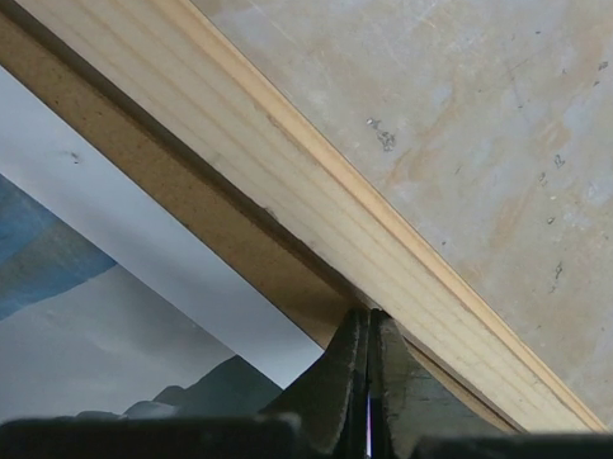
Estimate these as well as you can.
Query: depth check: the point at 451,384 beyond the point at 300,46?
[A] Yes
[B] No
Result: A
Query: From the viewpoint of this shot, is the point at 574,28 under 20 cm away?
[A] Yes
[B] No
Result: A
Query: How much distance separates the camera from the point at 322,67?
[A] 12.6 cm
[B] 39.5 cm
[C] 22.3 cm
[D] 69.8 cm
Result: A
Query: Does the gap between the lens and the point at 494,270 exceed 7 cm?
[A] No
[B] Yes
Result: B
Query: How far are the point at 300,46 and the point at 12,42 from each other?
[A] 5.5 cm
[B] 3.8 cm
Result: A
Query: For the log: distance between the point at 494,270 and the point at 322,67?
[A] 11.7 cm
[B] 8.2 cm
Result: B
Query: How far away does the point at 387,4 sit from the point where this was shot?
[A] 25.2 cm
[B] 12.5 cm
Result: B
